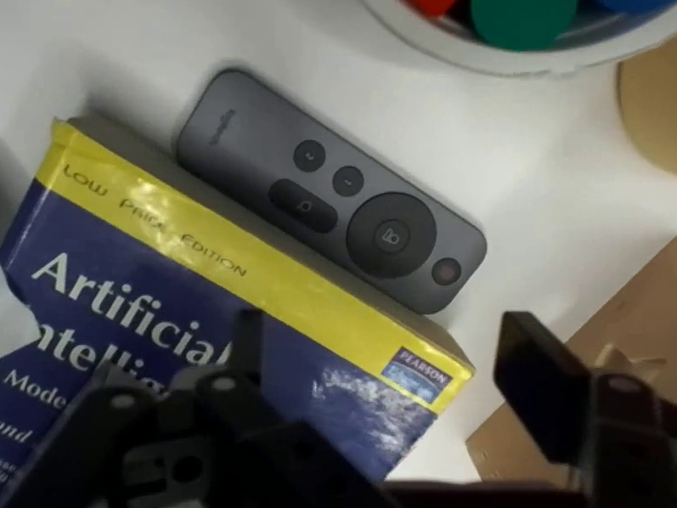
From this vantage point, how far off is the dark grey remote control seen at (262, 149)?
Options: 41.7 cm | 25.7 cm | 9.8 cm | 15.9 cm
25.7 cm
how far the dark grey remote control seen at (262, 149) from the spot at pixel (627, 239)
Options: 23.6 cm | 33.3 cm | 11.8 cm | 16.7 cm
16.7 cm
Checking: how far is the spot at pixel (623, 290) from my camera right now?
Options: 30.0 cm | 54.6 cm
30.0 cm
How far is the spot at pixel (623, 290) away from the spot at pixel (416, 225)?
Options: 19.0 cm | 10.2 cm
10.2 cm
